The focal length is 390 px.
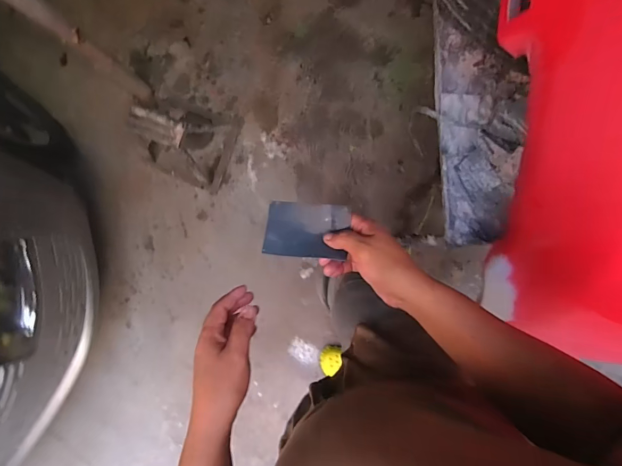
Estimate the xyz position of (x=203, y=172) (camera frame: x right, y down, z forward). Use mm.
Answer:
(-402, -226, 1450)

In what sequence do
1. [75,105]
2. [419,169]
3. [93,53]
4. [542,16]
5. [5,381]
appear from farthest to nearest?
[75,105], [419,169], [93,53], [5,381], [542,16]

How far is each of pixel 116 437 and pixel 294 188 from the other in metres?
1.179

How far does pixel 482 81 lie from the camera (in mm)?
710

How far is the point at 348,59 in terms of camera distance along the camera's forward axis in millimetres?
1430

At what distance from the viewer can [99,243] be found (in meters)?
1.517

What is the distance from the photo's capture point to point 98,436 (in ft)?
4.865

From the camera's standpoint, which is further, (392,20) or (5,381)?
(392,20)

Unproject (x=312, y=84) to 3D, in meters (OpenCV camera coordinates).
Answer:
(0.006, -0.552, 1.439)

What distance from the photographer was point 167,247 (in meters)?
1.507

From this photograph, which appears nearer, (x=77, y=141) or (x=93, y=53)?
(x=93, y=53)

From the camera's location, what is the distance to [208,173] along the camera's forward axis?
1.458 m

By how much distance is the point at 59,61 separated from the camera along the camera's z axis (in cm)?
153.8

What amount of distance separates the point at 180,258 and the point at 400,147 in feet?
3.069

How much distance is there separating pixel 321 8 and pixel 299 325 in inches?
46.61

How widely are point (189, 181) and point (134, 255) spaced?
35.6 cm

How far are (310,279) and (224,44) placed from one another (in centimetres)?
95.3

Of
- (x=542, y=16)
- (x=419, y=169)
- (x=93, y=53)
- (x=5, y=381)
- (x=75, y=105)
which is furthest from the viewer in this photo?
(x=75, y=105)

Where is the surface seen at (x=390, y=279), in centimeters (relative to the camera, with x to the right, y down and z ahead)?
(8.7, 5.0, 42.4)

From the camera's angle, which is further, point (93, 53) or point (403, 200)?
point (403, 200)

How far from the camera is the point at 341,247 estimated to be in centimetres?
45.4

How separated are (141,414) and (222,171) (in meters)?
0.984

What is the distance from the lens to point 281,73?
1.453m
